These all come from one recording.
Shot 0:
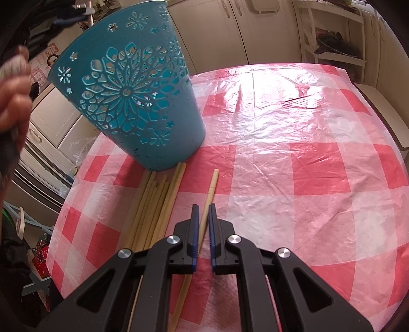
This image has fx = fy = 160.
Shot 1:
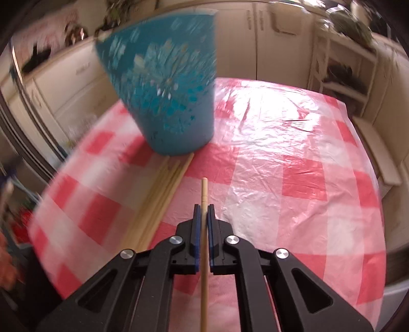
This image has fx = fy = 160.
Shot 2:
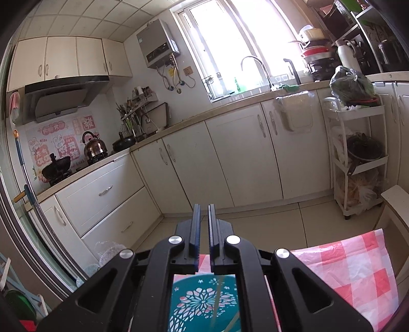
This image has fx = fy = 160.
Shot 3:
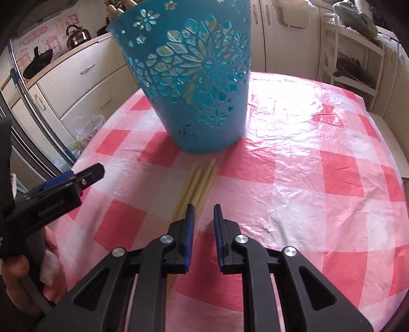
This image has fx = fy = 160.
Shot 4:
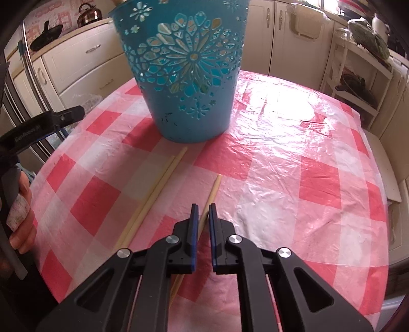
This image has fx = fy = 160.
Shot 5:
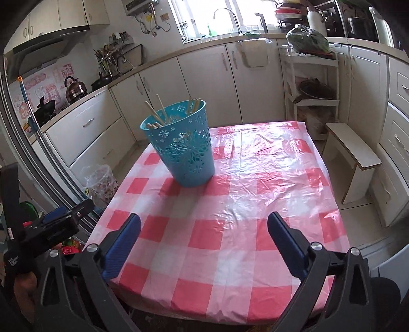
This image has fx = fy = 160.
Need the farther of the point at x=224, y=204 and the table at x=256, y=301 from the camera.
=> The point at x=224, y=204.
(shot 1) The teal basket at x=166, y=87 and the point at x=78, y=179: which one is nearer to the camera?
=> The teal basket at x=166, y=87.
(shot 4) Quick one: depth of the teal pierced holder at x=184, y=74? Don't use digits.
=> One hundred six millimetres.
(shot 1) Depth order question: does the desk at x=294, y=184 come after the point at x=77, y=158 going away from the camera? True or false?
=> False.
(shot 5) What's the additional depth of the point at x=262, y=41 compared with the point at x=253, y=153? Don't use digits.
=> Two hundred eighty-two millimetres.
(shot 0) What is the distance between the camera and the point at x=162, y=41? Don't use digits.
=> Eighty-four millimetres.
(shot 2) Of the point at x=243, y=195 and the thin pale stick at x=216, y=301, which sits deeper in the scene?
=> The point at x=243, y=195.
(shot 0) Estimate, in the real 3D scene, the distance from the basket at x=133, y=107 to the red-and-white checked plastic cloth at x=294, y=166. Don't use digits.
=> One hundred forty-four millimetres.
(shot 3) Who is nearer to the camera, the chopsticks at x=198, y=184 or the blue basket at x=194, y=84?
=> The blue basket.
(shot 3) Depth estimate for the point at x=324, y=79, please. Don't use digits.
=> Six hundred twenty-two millimetres.
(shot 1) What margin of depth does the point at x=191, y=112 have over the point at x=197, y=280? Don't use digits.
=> Forty-five millimetres.
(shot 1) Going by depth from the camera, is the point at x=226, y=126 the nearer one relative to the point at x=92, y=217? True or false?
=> False.
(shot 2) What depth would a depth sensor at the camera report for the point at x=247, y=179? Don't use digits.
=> One thousand thirty-six millimetres.
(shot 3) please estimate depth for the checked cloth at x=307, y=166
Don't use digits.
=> One hundred forty millimetres.
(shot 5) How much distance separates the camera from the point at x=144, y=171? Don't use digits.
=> Four hundred forty millimetres.
